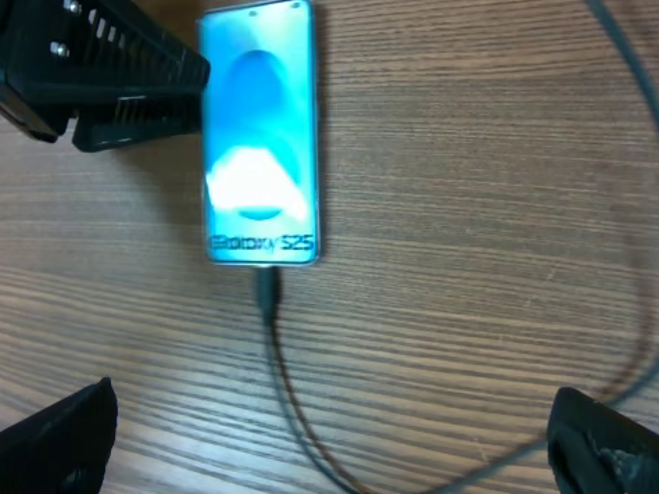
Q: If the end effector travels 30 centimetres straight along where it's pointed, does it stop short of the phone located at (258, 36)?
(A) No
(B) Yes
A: (A)
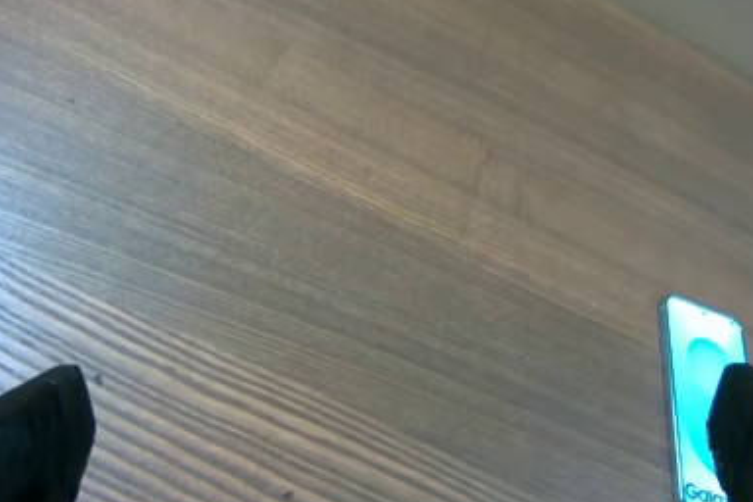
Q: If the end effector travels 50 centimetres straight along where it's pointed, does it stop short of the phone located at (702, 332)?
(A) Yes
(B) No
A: (B)
